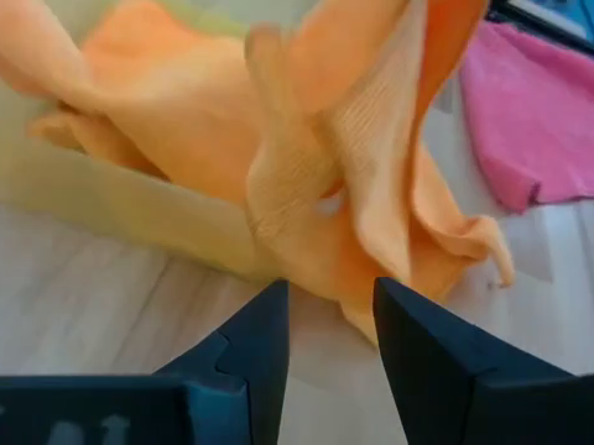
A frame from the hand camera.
Moving straight along its axis, the tool tip reaches the level of the pink towel @ column 557, row 155 after 289 millimeters.
The pink towel @ column 557, row 155 lies to the gripper's right.
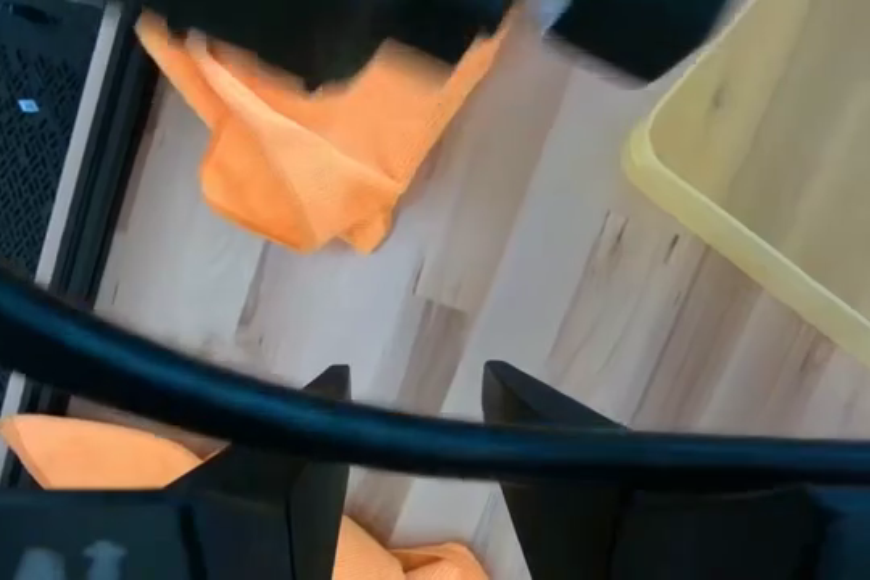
Moving straight along its axis, the tool tip reaches the level of the orange towel @ column 313, row 158 after 171 millimeters.
The orange towel @ column 313, row 158 lies to the gripper's left.
